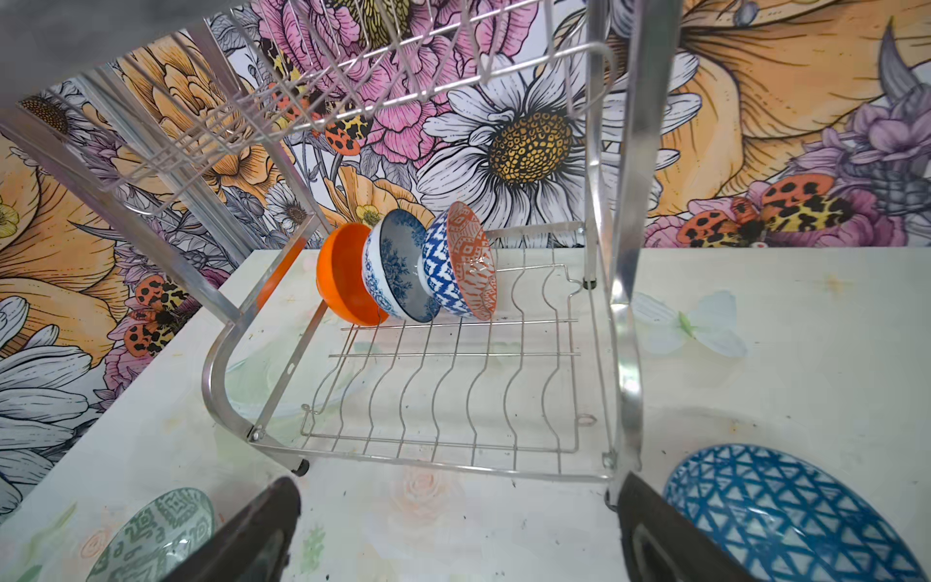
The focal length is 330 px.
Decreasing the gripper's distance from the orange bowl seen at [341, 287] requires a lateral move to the left.
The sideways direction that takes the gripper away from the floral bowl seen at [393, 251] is right.
